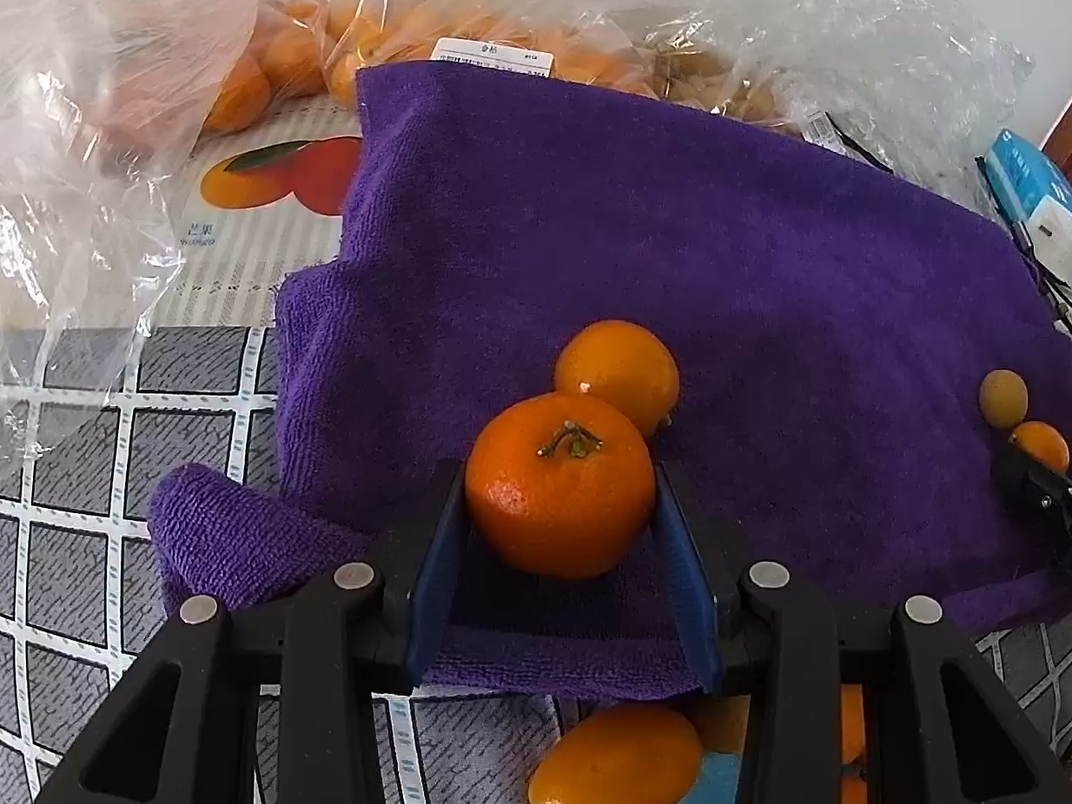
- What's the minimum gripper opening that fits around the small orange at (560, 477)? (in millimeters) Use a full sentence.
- Side to side, the width of the small orange at (560, 477) is about 38mm.
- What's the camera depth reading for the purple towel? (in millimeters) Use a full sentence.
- The z-distance from the camera to the purple towel is 203mm.
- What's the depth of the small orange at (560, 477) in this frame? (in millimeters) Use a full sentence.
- The camera is separated from the small orange at (560, 477) by 100mm.
